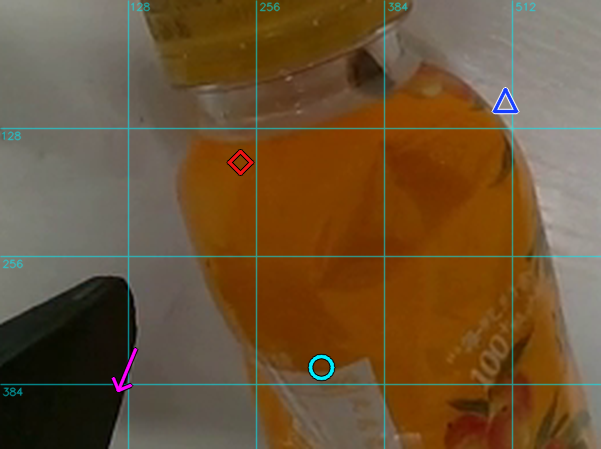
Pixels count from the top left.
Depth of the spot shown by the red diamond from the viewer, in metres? 0.139 m.
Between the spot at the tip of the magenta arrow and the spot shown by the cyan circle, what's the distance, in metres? 0.037 m.
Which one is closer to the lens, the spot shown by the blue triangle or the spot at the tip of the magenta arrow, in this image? The spot at the tip of the magenta arrow.
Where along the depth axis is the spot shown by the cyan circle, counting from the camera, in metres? 0.136 m.
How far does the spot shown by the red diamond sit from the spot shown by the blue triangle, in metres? 0.069 m.
